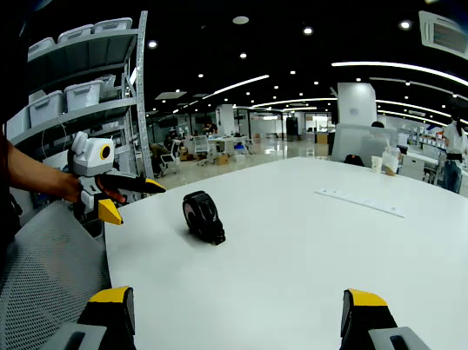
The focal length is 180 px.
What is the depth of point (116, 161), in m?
0.972
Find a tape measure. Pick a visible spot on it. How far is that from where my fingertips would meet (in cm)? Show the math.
Where the fingertips would meet: at (245, 284), depth: about 12.5 cm
Tape measure: at (198, 207), depth: about 32.8 cm
Ahead = object depth - fingertip depth = 32.8 - 12.5 = 20.3 cm
Right of the fingertips: about -7.8 cm
Down from the fingertips: about -5.0 cm
Total distance = sqrt(ahead^2 + right^2 + down^2) = sqrt(20.3^2 + (-7.8)^2 + (-5.0)^2) = 22.3 cm
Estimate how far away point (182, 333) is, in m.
0.160
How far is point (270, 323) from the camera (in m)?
0.172
